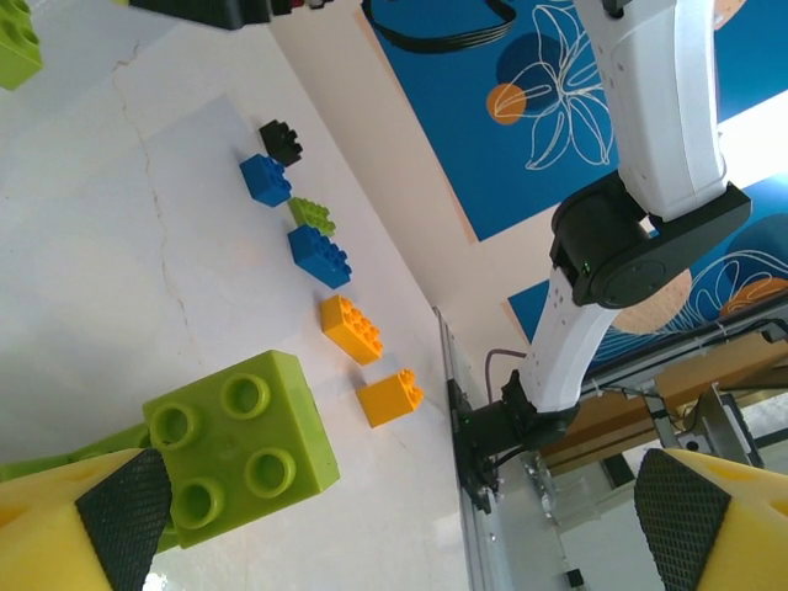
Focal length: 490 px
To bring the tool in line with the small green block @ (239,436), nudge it left.
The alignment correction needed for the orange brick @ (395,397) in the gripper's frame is 0.3cm to the left and 16.4cm down.
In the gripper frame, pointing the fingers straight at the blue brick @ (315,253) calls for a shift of 6.7cm to the left and 6.7cm down.
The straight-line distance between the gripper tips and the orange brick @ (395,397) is 28.9cm.
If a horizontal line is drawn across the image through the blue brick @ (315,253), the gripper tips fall below it.
